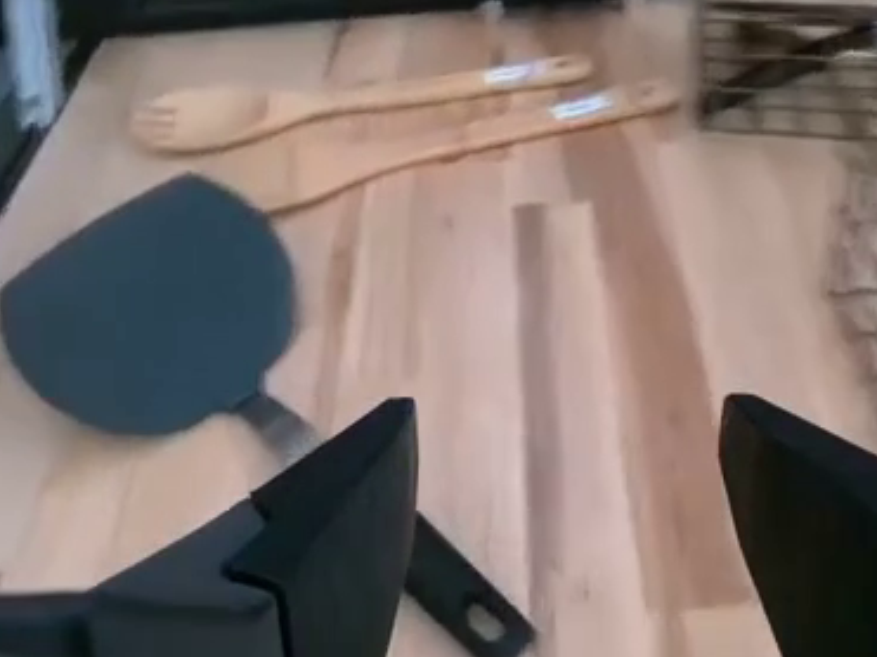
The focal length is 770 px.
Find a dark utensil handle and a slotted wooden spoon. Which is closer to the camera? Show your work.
Dark utensil handle: at (455, 592), depth ≈ 29.3 cm
Slotted wooden spoon: at (197, 119), depth ≈ 50.1 cm
Depths: 29.3 < 50.1
Answer: dark utensil handle
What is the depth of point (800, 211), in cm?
42.0
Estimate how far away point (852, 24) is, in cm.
51.7
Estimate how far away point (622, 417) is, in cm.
34.5
